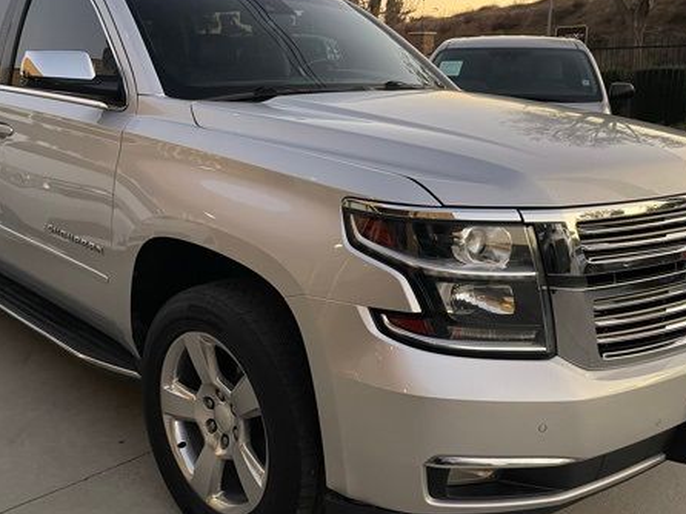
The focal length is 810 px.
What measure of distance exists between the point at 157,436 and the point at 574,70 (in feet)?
21.1

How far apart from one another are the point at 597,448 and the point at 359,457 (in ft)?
1.90

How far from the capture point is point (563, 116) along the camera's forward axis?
9.66ft

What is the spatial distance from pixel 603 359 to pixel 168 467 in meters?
1.46

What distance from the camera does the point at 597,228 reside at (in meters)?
2.05

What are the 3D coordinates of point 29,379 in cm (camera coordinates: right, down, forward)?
(-151, 59, 387)

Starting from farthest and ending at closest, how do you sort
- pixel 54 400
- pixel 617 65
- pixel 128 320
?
pixel 617 65, pixel 54 400, pixel 128 320

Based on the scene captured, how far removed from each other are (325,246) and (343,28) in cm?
200

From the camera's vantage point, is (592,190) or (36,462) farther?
(36,462)

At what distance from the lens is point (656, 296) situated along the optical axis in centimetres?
221

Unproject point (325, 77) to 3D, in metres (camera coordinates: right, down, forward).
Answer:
(-0.07, -0.72, 3.25)

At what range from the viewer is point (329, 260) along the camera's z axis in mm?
2038

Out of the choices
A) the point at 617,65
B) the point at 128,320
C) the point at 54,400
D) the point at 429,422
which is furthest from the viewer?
the point at 617,65

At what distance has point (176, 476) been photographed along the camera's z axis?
2.71 m

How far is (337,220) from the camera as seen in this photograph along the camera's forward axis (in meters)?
2.05

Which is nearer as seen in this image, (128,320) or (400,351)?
(400,351)

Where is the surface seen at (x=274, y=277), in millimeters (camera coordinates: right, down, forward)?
(-185, 55, 2188)

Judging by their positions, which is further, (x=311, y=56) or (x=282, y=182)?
(x=311, y=56)

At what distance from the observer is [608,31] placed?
212 feet

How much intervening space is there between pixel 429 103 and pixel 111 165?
3.86 ft

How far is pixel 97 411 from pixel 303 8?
6.70ft

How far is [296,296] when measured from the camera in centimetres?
212

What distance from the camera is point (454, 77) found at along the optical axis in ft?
26.4
